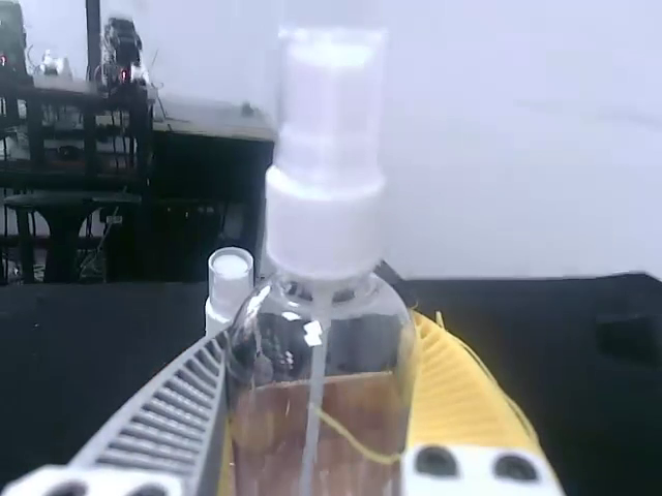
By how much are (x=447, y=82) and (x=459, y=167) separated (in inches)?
8.03

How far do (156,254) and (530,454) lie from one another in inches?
70.40

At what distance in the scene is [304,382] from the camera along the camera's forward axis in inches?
3.60

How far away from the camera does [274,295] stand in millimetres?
98

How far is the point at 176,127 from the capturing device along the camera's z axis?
164.4cm

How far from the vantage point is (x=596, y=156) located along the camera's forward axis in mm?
782

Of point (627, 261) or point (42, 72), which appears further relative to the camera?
point (42, 72)

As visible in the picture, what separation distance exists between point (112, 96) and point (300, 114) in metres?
1.19

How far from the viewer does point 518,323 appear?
0.50 metres

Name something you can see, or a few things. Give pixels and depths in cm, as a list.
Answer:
- bottle (316, 403): 9.1 cm

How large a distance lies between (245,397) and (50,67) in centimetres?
155.3

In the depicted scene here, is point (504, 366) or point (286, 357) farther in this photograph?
point (504, 366)

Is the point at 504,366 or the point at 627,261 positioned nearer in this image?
the point at 504,366

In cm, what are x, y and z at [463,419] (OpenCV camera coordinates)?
(2.7, 3.3, 9.0)

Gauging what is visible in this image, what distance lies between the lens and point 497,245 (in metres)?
0.98

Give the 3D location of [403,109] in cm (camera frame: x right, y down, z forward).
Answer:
(22.2, -34.8, 123.1)

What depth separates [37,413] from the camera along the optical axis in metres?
0.29

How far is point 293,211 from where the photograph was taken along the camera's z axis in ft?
0.27
